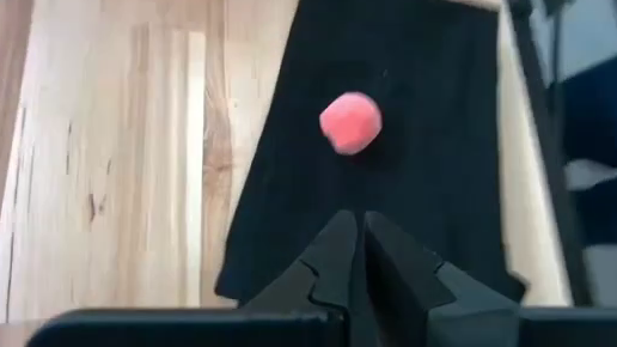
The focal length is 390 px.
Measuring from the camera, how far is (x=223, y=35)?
233 mm

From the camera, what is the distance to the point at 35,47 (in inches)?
8.10

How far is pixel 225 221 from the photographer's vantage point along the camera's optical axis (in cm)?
20.7

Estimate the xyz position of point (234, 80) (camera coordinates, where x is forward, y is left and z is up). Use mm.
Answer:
(227, 43, 54)

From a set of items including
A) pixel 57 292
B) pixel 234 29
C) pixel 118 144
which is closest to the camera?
pixel 57 292

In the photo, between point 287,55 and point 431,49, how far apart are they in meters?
0.10

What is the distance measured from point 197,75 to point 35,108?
0.08 m

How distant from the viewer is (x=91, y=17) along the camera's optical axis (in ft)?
0.71

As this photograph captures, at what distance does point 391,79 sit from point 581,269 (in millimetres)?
180

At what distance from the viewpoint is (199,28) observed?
0.756 feet

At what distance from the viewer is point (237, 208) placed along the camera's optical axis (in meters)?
0.21

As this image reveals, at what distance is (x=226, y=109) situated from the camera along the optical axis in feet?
0.73

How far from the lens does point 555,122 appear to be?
0.895ft

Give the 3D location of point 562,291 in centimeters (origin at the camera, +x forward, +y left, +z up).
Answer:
(24.2, -16.5, -7.6)

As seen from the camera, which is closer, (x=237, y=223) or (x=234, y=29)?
(x=237, y=223)

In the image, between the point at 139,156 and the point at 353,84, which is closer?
the point at 139,156

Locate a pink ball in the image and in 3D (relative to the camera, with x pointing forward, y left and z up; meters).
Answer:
(352,122), at (0.207, -0.024, 0.027)

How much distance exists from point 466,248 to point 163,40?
213 mm
